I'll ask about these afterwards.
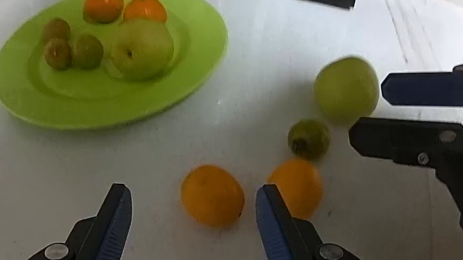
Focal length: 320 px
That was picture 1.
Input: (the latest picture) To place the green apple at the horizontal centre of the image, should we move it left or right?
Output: right
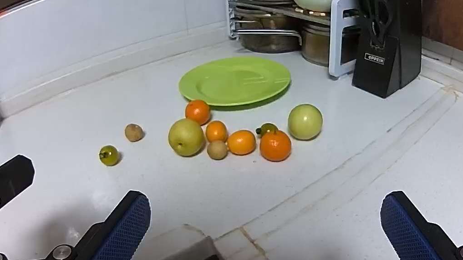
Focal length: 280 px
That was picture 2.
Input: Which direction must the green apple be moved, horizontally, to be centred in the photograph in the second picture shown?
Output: left
